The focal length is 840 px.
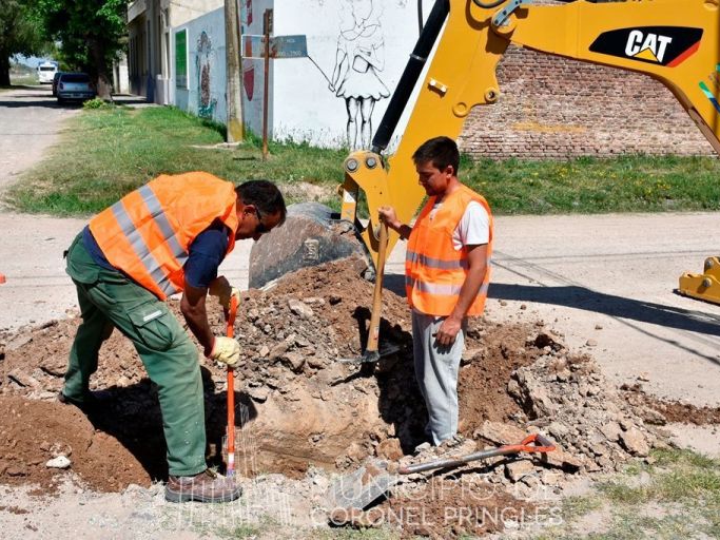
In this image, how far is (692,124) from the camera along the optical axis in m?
17.2

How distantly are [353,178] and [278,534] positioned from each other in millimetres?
2543

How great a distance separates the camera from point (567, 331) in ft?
22.7

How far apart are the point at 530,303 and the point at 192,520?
4502 mm

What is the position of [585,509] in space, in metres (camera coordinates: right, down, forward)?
(1.09, 1.16, 4.06)

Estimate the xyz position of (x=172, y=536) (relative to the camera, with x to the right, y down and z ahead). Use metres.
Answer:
(-0.86, 1.22, 3.82)

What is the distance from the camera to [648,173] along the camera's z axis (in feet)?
50.5

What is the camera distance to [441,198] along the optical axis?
440 cm

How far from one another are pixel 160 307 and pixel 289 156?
11420mm

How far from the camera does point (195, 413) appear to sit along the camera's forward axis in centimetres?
413

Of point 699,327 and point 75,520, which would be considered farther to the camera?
point 699,327

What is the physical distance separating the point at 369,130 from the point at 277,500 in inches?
515

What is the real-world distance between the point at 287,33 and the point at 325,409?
12.4 meters

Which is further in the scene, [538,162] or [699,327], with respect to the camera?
[538,162]

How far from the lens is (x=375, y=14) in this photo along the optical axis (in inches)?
637

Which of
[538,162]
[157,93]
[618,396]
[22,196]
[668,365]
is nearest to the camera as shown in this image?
[618,396]

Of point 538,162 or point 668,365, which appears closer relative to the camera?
point 668,365

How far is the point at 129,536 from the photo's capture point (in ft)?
12.5

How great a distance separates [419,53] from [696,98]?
2193 millimetres

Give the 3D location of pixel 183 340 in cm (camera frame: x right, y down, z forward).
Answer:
(-86, 34, 407)

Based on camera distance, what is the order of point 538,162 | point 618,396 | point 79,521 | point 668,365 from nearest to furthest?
point 79,521, point 618,396, point 668,365, point 538,162

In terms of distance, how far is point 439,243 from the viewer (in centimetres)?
431

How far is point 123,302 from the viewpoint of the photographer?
400cm
